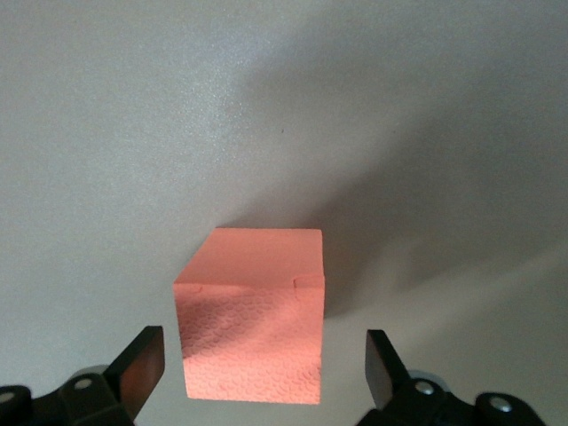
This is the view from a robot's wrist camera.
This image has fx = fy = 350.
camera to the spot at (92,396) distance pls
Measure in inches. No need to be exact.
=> Roughly 4 inches.
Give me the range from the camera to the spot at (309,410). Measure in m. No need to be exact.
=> That's 0.23 meters.
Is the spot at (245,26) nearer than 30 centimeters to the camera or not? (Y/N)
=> Y.
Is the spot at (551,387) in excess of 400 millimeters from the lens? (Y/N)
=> N.
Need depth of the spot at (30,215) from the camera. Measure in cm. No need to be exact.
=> 19 centimeters or so.
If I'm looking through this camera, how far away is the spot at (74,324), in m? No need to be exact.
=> 0.22 meters.
